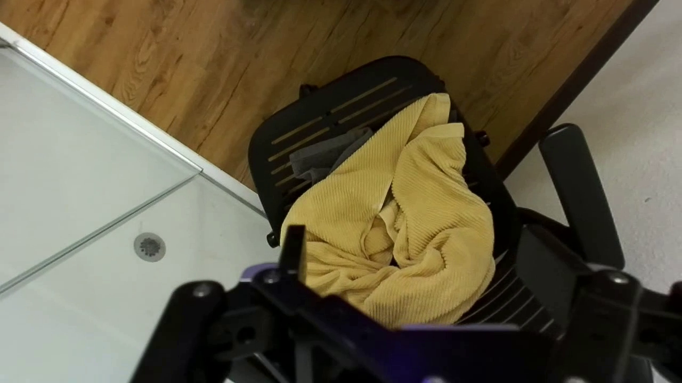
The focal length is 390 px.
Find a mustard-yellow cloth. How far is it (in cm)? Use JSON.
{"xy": [394, 208], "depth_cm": 73.9}
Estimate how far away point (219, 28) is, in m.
1.179
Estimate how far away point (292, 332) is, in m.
0.098
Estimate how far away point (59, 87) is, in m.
1.216
